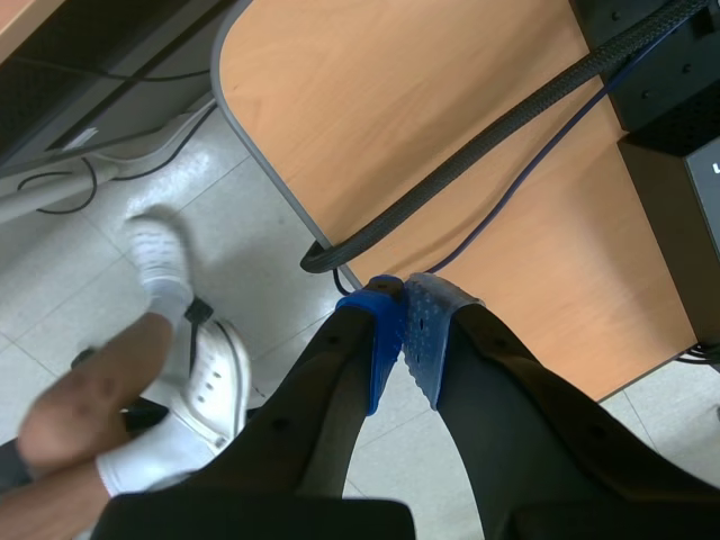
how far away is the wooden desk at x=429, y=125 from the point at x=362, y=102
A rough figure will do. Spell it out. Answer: Five centimetres
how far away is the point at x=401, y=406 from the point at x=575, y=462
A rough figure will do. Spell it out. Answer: One hundred thirty-four centimetres
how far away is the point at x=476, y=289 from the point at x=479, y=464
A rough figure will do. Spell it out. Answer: Thirty-one centimetres
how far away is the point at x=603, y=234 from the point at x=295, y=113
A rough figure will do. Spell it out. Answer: Twenty-seven centimetres
